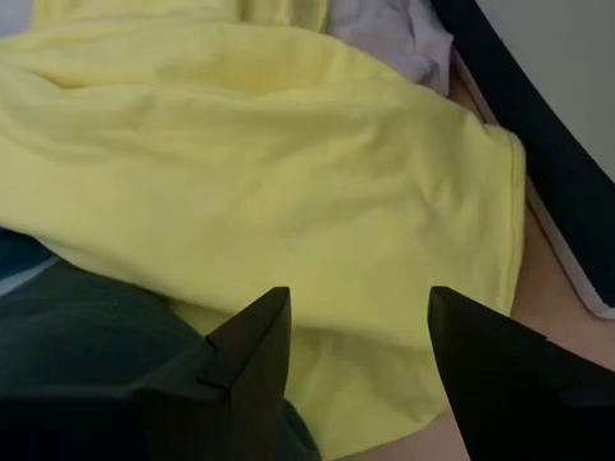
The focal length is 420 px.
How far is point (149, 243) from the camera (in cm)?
20.5
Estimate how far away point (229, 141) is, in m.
0.221
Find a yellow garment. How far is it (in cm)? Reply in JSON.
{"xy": [218, 158], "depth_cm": 22.1}
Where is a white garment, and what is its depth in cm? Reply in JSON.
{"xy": [391, 27], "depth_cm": 31.3}
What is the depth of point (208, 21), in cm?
25.1
